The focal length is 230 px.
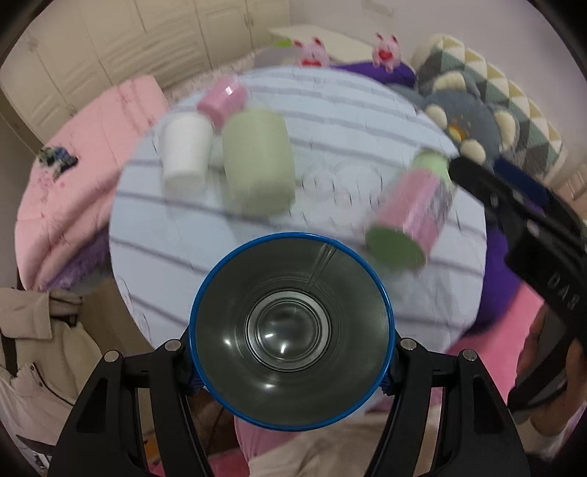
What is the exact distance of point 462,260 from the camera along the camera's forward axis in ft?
0.689

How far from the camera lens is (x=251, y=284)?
0.301 feet

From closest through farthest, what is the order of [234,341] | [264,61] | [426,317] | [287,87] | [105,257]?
[234,341], [426,317], [287,87], [105,257], [264,61]

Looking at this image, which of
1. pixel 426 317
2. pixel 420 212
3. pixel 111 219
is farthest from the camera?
pixel 111 219

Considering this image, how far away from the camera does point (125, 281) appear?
0.220 meters

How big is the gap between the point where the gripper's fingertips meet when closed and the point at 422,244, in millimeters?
122

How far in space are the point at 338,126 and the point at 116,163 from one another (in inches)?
26.95

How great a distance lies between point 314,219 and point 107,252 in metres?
0.906

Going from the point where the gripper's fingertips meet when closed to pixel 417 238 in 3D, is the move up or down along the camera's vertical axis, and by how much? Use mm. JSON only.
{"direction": "up", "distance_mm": 38}

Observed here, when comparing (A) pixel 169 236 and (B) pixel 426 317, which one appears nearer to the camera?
(B) pixel 426 317

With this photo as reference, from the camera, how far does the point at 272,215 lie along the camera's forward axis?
23.8 cm

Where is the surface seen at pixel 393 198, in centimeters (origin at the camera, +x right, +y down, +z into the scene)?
(9.6, -4.0, 18.9)

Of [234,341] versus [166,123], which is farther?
[166,123]

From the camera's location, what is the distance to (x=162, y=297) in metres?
0.211

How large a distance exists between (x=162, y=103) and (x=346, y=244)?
1.051 meters

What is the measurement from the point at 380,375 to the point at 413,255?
0.456 feet

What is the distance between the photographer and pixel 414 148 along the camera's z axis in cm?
27.5

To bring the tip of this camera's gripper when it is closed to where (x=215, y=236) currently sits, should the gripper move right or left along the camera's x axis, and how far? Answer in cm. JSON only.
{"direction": "left", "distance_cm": 7.8}

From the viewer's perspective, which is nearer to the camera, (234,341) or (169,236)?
(234,341)

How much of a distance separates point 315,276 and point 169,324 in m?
0.186

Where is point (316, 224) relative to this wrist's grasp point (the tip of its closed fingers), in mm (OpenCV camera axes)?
(29, -53, 105)

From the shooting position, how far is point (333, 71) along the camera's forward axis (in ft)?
1.179

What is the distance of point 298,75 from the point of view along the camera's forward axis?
1.157 feet

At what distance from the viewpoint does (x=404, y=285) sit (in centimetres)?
20.6

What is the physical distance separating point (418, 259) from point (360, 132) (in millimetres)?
206

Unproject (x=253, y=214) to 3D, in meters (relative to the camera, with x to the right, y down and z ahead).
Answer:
(-0.036, -0.028, 0.233)

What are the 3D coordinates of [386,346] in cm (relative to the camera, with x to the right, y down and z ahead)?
(3.7, 3.9, 7.2)
